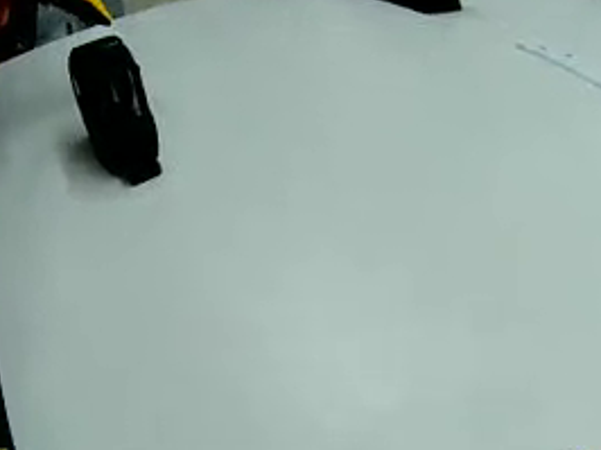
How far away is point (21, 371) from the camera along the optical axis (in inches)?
7.92

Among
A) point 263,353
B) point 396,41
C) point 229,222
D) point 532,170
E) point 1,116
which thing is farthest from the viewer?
point 396,41

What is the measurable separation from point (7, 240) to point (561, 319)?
13.21 inches

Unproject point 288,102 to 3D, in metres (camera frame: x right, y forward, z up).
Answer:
(-0.010, 0.389, 0.101)

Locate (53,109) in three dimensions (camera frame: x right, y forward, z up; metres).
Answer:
(-0.239, 0.410, 0.112)

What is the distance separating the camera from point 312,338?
220mm

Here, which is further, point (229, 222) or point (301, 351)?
point (229, 222)

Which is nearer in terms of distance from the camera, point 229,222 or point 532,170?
point 229,222

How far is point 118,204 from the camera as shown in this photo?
0.297m

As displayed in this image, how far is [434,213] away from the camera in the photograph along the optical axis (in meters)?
0.283

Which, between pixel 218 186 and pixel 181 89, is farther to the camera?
pixel 181 89

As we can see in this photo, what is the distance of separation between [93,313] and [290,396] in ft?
0.368

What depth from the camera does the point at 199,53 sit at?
487 mm

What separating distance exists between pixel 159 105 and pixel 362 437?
1.066 ft

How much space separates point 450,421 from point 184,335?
129 millimetres

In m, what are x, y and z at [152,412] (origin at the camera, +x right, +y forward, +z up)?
(-0.064, 0.189, -0.081)

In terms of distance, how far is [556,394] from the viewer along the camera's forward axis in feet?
0.618

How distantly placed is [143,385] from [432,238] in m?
0.174

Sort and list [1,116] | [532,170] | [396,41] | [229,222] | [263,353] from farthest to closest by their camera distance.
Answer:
1. [396,41]
2. [1,116]
3. [532,170]
4. [229,222]
5. [263,353]

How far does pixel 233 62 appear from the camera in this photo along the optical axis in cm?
46.1

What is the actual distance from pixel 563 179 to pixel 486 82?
0.518ft

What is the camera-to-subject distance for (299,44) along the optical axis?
0.497 meters

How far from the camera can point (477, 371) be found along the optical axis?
20.1 cm
